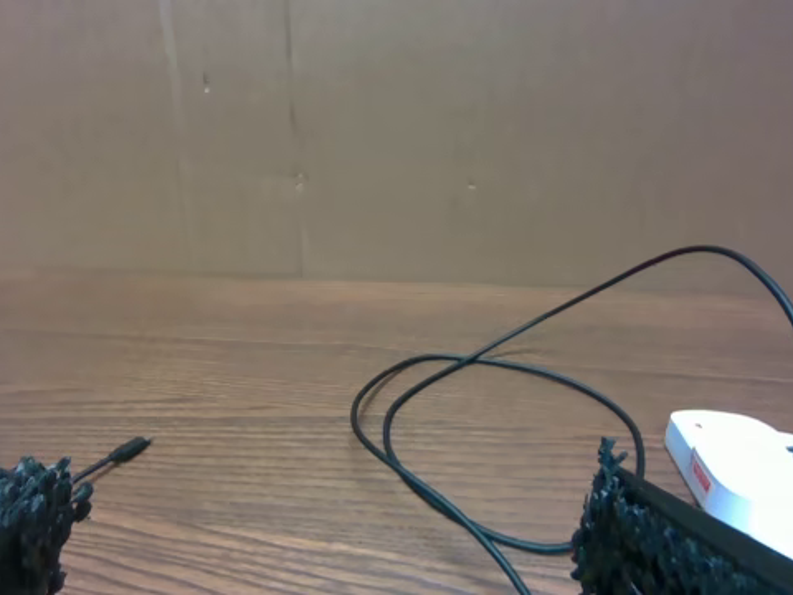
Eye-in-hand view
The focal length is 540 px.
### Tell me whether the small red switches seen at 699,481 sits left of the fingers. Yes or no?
No.

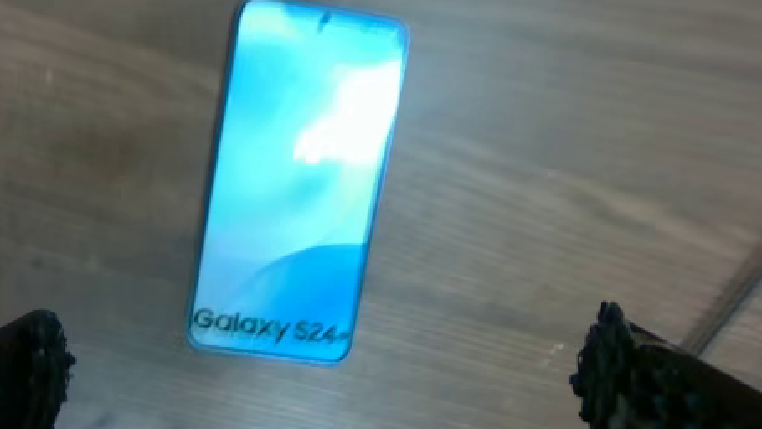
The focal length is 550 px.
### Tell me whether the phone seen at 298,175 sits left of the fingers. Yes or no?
Yes.

